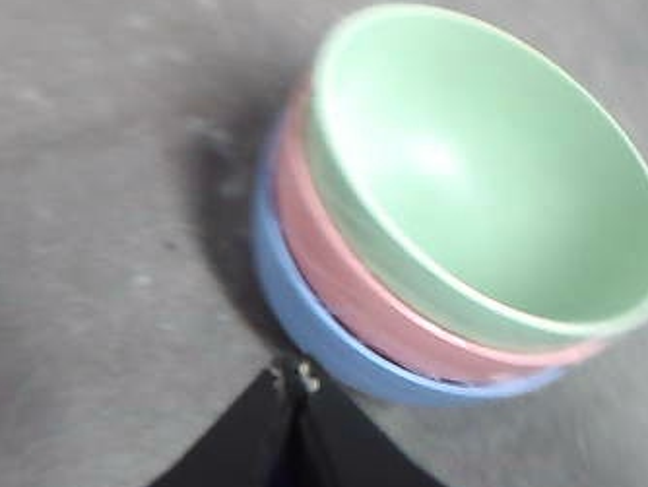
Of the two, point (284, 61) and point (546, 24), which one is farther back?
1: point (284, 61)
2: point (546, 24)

2

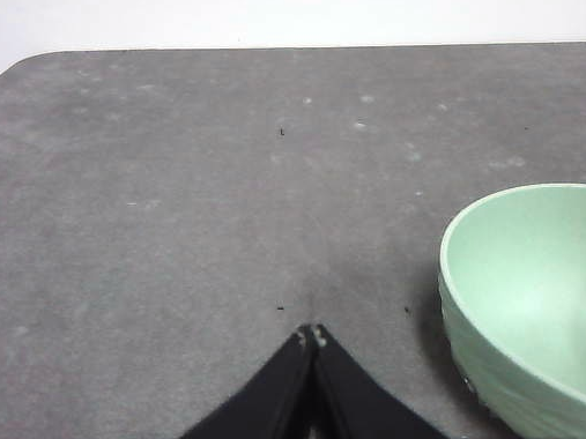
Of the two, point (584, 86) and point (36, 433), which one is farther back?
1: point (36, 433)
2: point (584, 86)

2

